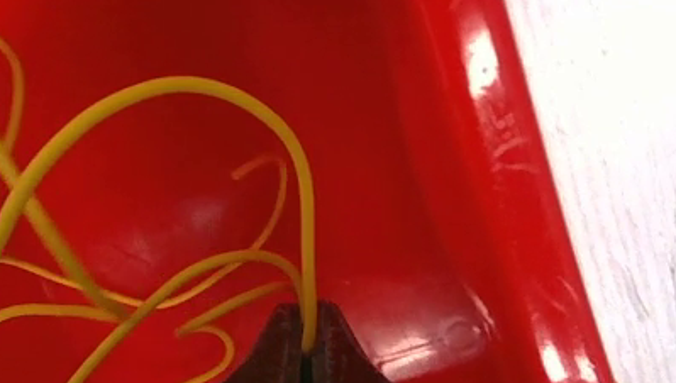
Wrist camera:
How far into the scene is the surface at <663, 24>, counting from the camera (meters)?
Estimated at 0.159 m.
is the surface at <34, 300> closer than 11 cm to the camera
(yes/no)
no
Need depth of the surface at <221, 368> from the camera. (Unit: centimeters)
Maybe 18.5 cm.
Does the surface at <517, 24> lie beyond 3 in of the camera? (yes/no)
yes
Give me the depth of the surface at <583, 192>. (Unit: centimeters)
Looks like 16.9 cm.
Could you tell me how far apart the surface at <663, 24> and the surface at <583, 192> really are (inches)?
Around 1.5 in, point to point.
